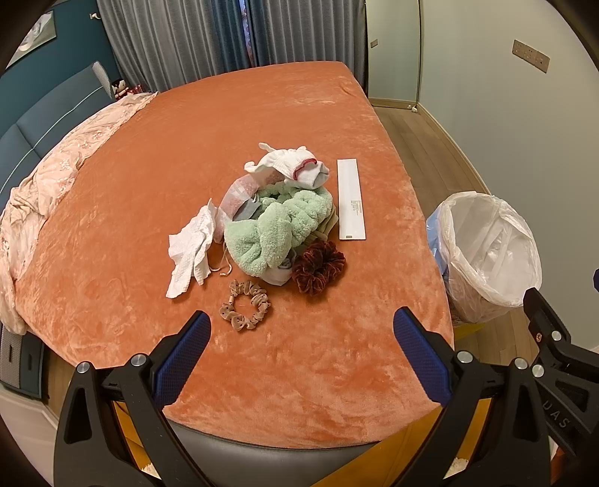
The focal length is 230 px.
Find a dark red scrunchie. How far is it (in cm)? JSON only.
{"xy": [317, 268], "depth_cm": 32.0}
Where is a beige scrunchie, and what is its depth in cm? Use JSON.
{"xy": [248, 288], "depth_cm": 32.9}
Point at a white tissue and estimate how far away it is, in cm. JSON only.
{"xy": [188, 247], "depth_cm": 35.8}
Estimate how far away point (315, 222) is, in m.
0.311
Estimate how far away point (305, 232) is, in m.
0.309
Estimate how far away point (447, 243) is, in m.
0.316
